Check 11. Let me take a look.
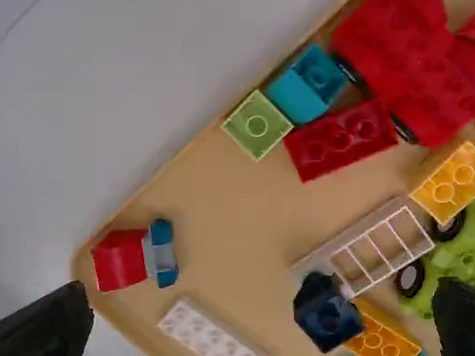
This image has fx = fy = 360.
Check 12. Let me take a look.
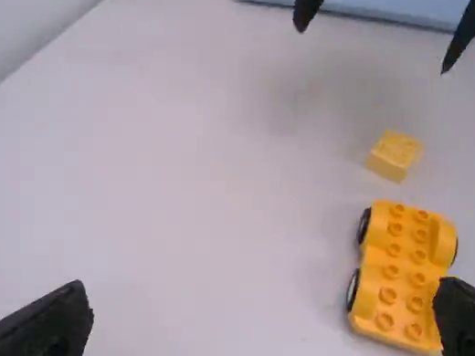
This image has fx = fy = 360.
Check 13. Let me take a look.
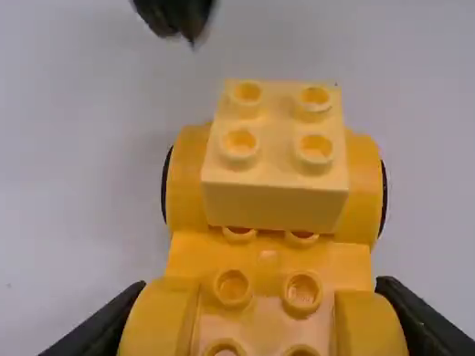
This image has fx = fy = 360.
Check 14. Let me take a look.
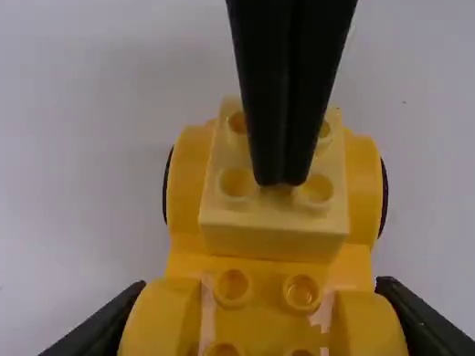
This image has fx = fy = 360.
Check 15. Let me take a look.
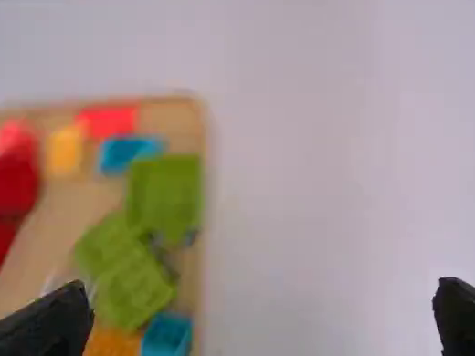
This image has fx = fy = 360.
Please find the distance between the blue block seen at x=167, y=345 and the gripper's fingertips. The straight-line distance between the gripper tips and the blue block seen at x=167, y=345 is 21.7 centimeters.
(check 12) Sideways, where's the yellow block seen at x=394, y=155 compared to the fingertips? In the left-right direction, the yellow block seen at x=394, y=155 is displaced from the claw by 10.7 centimeters right.
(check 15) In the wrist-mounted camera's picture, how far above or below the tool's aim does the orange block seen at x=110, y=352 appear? To bring the jaws onto the orange block seen at x=110, y=352 vertically in the wrist view, the gripper should travel 17.5 centimeters down.
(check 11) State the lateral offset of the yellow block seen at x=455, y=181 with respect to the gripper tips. Measured sideways from the fingers, the position of the yellow block seen at x=455, y=181 is 12.2 centimeters right.
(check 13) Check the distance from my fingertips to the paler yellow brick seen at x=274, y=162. The paler yellow brick seen at x=274, y=162 sits 4.0 centimeters from the gripper's fingertips.
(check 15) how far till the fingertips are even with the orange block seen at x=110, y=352 Only counting the approach direction, the orange block seen at x=110, y=352 is forward of the fingertip plane by 11.3 centimeters.
